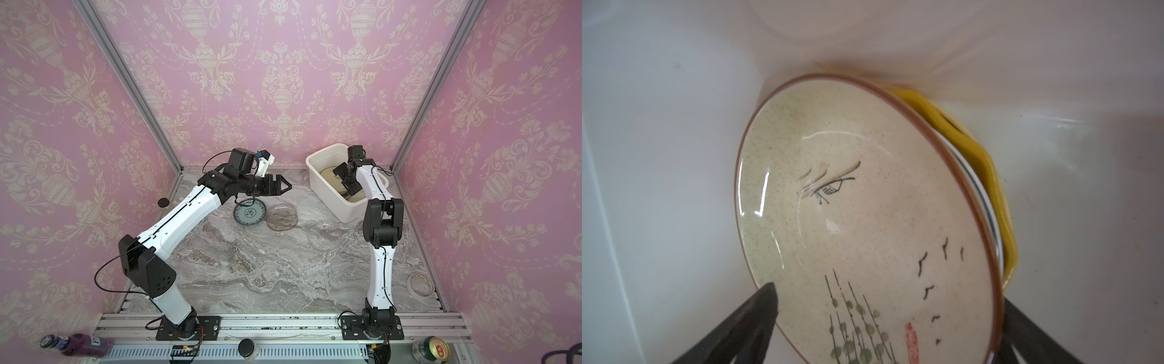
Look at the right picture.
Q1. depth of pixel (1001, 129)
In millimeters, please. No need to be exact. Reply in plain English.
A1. Approximately 134 mm.

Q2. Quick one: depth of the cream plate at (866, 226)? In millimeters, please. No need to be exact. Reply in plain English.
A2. 123 mm from the camera.

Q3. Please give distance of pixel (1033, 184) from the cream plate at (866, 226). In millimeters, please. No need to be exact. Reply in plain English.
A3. approx 111 mm

